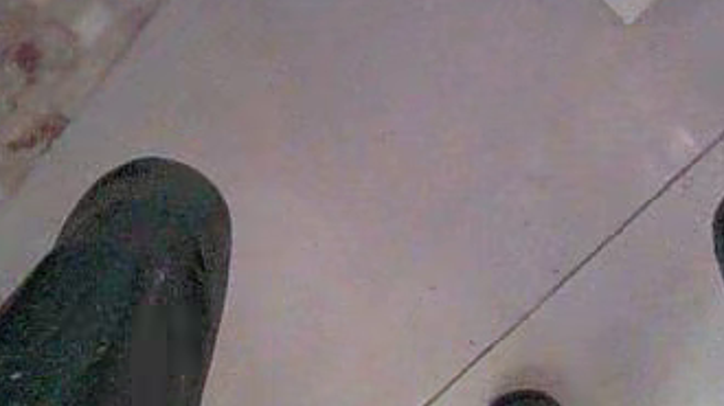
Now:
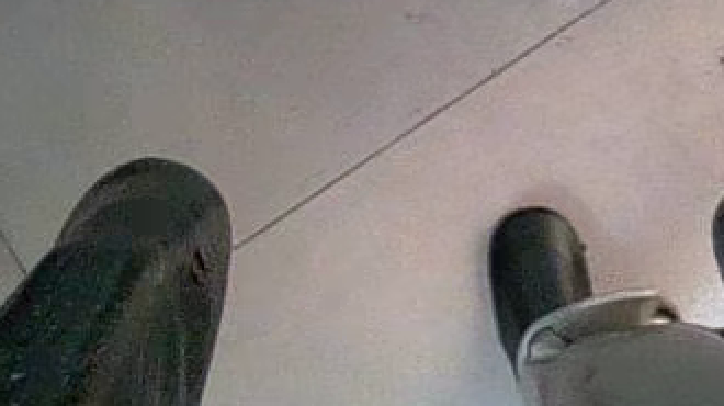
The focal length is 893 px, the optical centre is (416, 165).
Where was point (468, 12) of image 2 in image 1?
[589, 165]
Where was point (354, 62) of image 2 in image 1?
[483, 231]
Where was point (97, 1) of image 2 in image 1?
hidden
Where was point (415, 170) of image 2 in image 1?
[562, 329]
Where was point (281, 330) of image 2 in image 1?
out of view
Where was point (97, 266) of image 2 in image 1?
on the gripper
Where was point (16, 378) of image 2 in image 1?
on the gripper
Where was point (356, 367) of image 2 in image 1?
out of view
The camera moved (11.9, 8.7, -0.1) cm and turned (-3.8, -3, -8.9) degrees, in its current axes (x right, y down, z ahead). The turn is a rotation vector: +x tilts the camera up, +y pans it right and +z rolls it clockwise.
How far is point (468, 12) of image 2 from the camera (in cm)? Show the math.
Same point in image 1: (589, 165)
Lens distortion: small
With the camera's turn undone = (589, 165) rotated by (3.8, 3, 8.9) degrees = (641, 136)
Disparity in x = 641 - 468 = 173 px
Pixels from centre = 641 - 416 = 225 px
Depth = (focal length * move right - pixels from centre * move ahead) / disparity = (893 * 11.9 - 225 * (-0.1)) / 173 = (10626.7 - (-22.5)) / 173 = 10649.2 / 173 = 61.6 cm
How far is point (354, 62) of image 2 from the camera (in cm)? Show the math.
Same point in image 1: (483, 231)
Lens distortion: small
With the camera's turn undone = (483, 231) rotated by (3.8, 3, 8.9) degrees = (523, 185)
Disparity in x = 523 - 354 = 169 px
Pixels from centre = 523 - 416 = 107 px
Depth = (focal length * move right - pixels from centre * move ahead) / disparity = (893 * 11.9 - 107 * (-0.1)) / 169 = (10626.7 - (-10.7)) / 169 = 10637.4 / 169 = 62.9 cm
